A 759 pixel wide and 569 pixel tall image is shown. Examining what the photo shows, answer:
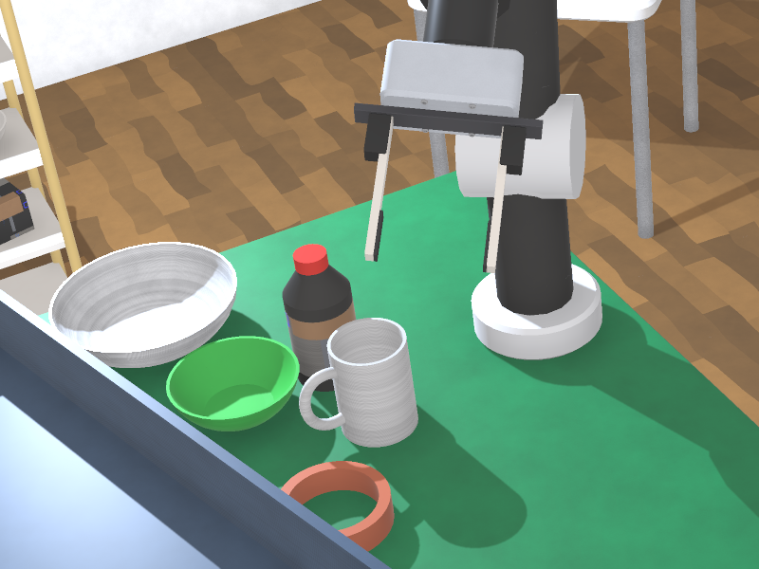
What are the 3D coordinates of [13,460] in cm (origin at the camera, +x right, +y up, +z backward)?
(-32.5, -15.6, -155.6)

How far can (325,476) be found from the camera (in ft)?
4.80

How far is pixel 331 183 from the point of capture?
3438 mm

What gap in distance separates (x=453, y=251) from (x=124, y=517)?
0.46 metres

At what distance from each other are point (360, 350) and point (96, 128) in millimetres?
2326

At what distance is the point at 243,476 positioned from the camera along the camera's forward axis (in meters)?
1.39

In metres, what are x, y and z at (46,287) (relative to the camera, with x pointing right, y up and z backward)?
(-0.561, -0.006, -2.955)

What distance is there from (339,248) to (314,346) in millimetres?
238

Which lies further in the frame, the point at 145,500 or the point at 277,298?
the point at 277,298

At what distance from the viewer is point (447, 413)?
1537 mm

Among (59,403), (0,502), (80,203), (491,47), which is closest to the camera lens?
(491,47)

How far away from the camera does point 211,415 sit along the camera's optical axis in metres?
1.57

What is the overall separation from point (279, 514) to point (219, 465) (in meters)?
0.08

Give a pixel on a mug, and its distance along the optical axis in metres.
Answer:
(367, 388), 1.475 metres

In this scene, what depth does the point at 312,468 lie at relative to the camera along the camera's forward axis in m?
1.46

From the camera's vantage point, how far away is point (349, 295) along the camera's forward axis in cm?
155.2

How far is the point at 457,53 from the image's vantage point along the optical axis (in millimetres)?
1245

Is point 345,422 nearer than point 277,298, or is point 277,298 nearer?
point 345,422

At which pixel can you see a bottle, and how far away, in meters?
(315, 309), 1.534 meters
